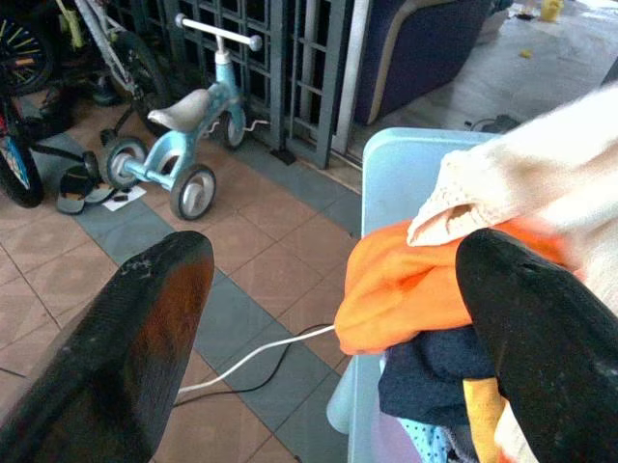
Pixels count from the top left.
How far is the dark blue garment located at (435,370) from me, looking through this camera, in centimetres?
It's 22.4 cm away.
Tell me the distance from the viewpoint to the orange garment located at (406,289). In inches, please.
It's about 9.6 in away.
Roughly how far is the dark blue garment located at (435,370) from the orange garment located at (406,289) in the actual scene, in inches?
Roughly 1.9 in.
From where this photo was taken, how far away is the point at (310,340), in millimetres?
It's about 958 mm away.
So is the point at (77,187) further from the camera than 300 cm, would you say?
no
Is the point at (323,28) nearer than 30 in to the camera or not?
no
